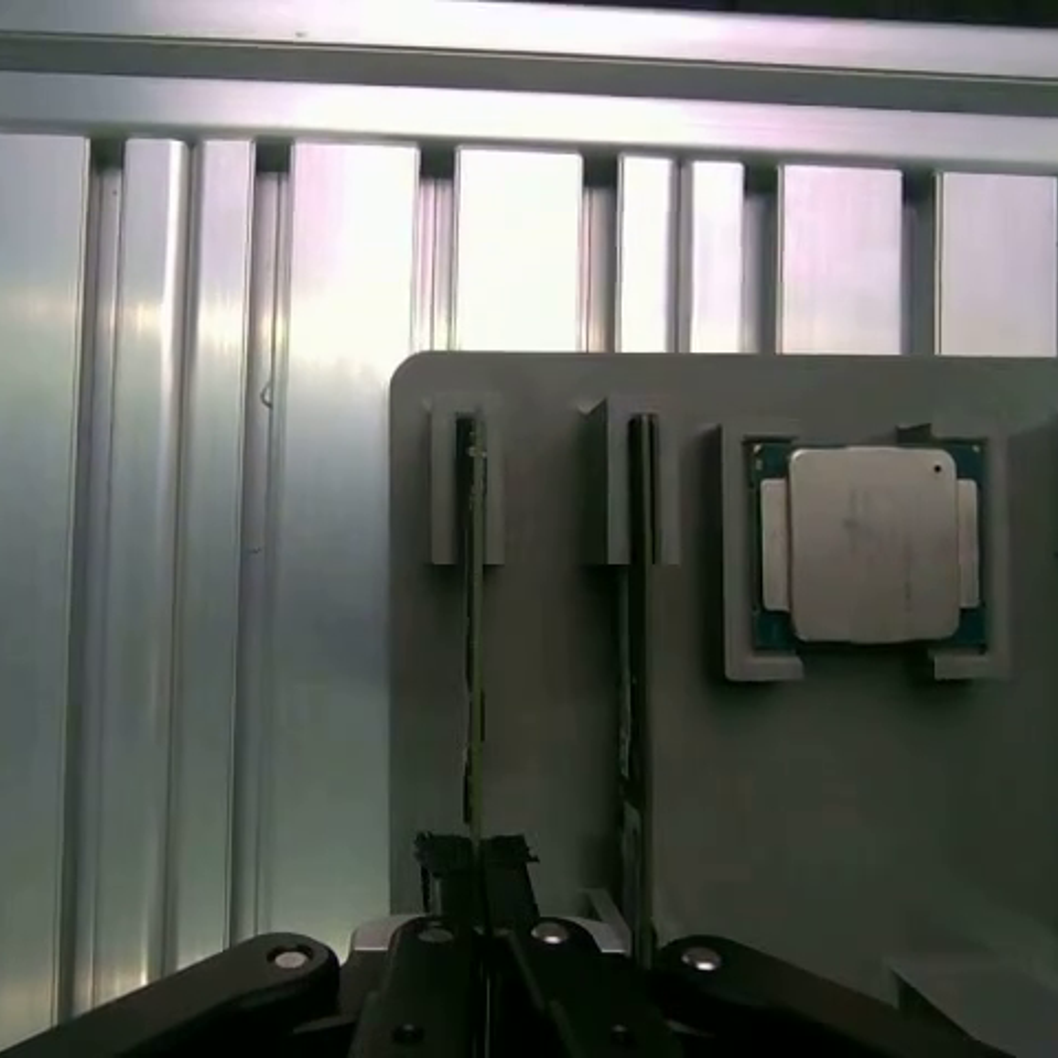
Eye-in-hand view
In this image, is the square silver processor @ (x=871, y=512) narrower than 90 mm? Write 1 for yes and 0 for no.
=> 1
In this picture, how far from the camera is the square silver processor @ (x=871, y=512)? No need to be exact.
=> Approximately 0.19 m.
